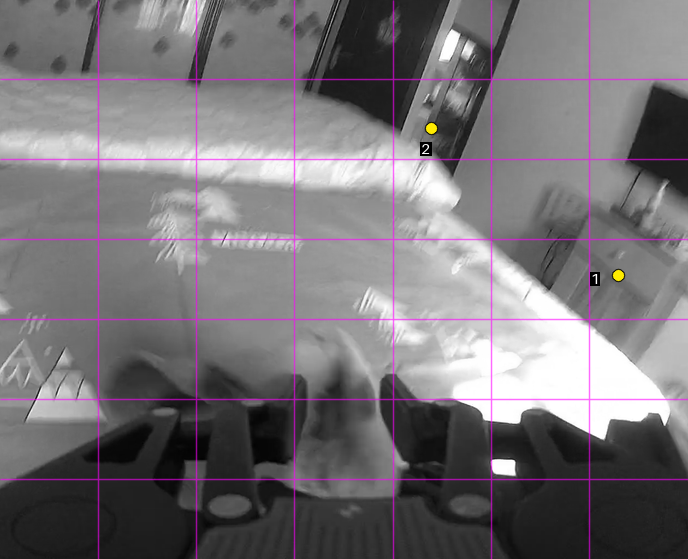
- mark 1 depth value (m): 1.17
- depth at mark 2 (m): 3.18
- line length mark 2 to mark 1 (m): 2.37
